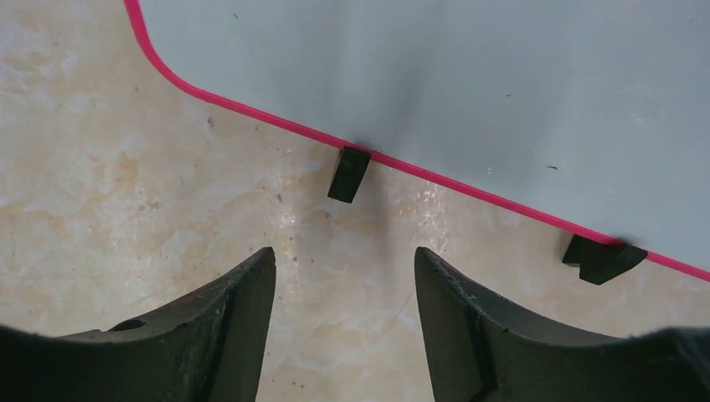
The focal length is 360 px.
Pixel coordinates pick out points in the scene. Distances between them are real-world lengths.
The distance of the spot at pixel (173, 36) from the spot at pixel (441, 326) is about 6 in.
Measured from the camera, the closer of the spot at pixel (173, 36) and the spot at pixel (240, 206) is the spot at pixel (173, 36).
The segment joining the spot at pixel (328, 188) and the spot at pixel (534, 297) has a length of 6 in.
